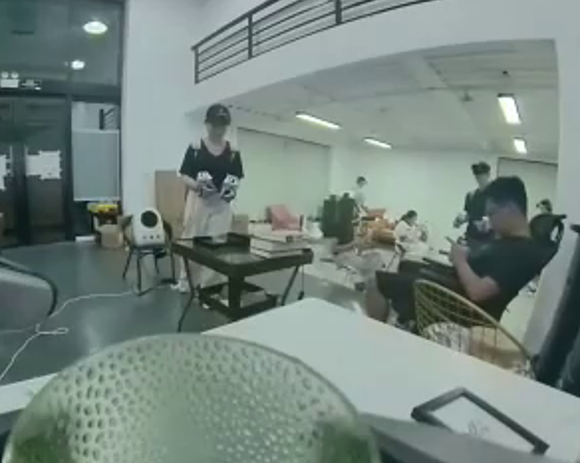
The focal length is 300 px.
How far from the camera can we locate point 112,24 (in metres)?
4.463

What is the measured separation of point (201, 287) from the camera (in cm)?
198.0

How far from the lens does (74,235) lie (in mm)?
4454

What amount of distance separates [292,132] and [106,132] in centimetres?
401.2

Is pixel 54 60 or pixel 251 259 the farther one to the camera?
pixel 54 60

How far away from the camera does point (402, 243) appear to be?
458.5 cm

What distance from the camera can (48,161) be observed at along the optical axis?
401.1cm

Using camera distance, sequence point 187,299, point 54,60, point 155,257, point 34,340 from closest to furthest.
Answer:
point 34,340
point 187,299
point 155,257
point 54,60

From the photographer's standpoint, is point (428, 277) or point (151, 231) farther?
point (151, 231)

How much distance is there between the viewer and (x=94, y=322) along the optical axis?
1.842 meters

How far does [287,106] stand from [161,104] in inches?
89.68

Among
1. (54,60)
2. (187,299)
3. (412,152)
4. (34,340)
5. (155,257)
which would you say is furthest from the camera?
(412,152)

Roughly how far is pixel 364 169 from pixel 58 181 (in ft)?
21.572

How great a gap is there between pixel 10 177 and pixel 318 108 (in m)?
5.381

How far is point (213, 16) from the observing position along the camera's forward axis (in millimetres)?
5018

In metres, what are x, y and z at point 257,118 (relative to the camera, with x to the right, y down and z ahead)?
(-0.607, -2.387, 6.286)

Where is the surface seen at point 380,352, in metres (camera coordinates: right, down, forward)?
(0.164, 0.203, 0.512)

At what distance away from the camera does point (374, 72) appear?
11.149ft

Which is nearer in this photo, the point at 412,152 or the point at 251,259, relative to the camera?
the point at 251,259

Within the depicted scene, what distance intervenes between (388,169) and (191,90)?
15.132 ft

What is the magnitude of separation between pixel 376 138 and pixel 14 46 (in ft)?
23.293

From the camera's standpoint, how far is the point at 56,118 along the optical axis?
4024 millimetres

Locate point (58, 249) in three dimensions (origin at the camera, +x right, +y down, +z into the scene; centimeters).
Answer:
(-363.3, 20.5, 384.8)
